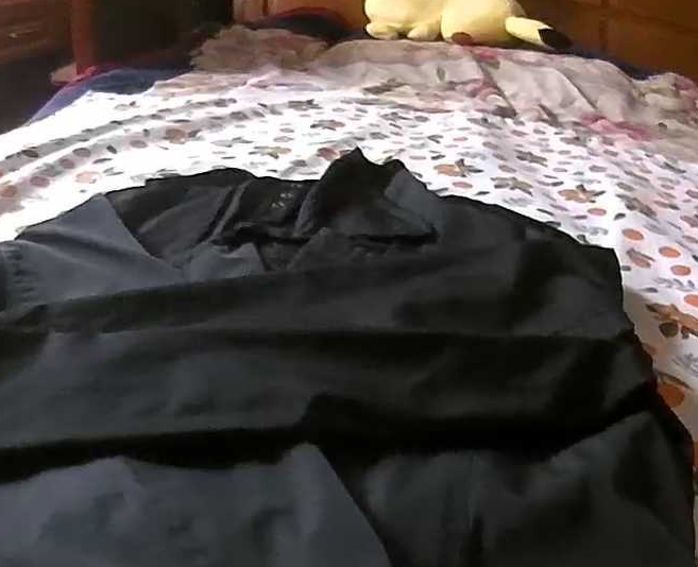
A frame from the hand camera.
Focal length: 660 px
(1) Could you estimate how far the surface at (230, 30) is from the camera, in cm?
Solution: 166.7
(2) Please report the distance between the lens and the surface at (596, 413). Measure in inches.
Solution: 10.9
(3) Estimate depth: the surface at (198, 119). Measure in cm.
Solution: 87.3
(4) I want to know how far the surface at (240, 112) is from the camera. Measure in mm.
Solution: 938
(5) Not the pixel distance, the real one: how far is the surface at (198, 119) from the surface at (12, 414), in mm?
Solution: 686
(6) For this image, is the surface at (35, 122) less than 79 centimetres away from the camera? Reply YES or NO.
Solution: NO
